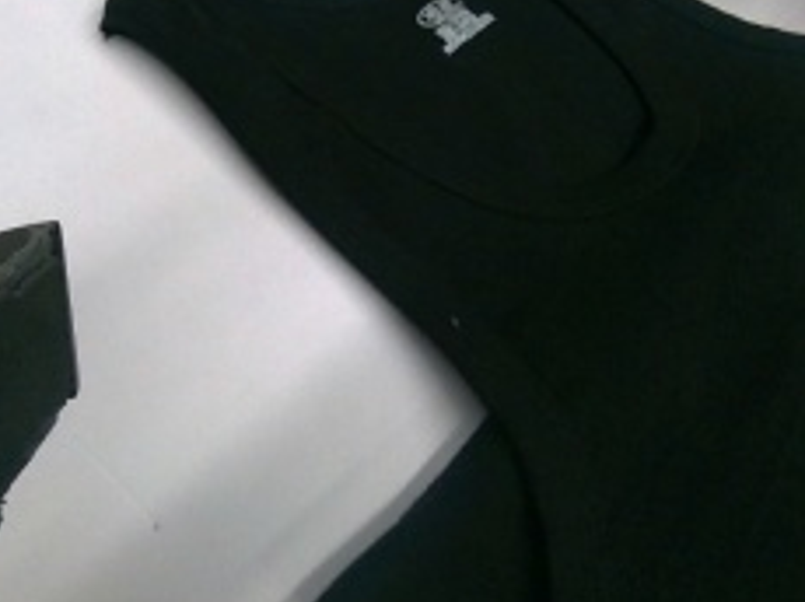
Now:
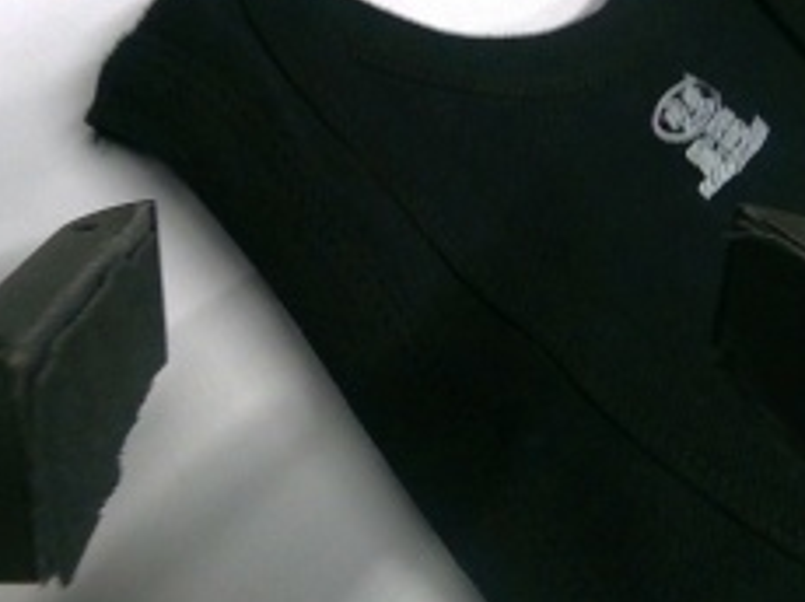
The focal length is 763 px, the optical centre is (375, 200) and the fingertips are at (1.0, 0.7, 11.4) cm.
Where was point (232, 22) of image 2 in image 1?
out of view
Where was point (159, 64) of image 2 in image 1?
out of view
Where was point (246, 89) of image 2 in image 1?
[179, 9]
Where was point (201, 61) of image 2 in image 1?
out of view
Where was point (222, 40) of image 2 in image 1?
out of view
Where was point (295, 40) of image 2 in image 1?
out of view
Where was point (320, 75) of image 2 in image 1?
[218, 2]
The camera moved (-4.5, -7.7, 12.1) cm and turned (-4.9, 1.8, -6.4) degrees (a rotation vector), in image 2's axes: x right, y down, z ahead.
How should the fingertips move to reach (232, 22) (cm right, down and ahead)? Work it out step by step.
Match in image 1: out of view, so can't triangulate
Estimated depth ≈ 14.1 cm
Right of the camera = (x - centre x) · depth / focal length = (232 - 375) · 14.1 / 763 = -2.6 cm
Down from the camera = (y - centre y) · depth / focal length = (22 - 200) · 14.1 / 763 = -3.3 cm
Offset = (right, down, depth) - fingertips = (-2.6, -3.3, 14.1) - (1.0, 0.7, 11.4) = (-3.6, -4.0, 2.7) cm
Between the fingers? no
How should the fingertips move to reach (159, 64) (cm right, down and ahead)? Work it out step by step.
Match in image 1: out of view, so can't triangulate
Estimated depth ≈ 13.1 cm
Right of the camera = (x - centre x) · depth / focal length = (159 - 375) · 13.1 / 763 = -3.7 cm
Down from the camera = (y - centre y) · depth / focal length = (64 - 200) · 13.1 / 763 = -2.3 cm
Offset = (right, down, depth) - fingertips = (-3.7, -2.3, 13.1) - (1.0, 0.7, 11.4) = (-4.7, -3.0, 1.7) cm
Between the fingers? no
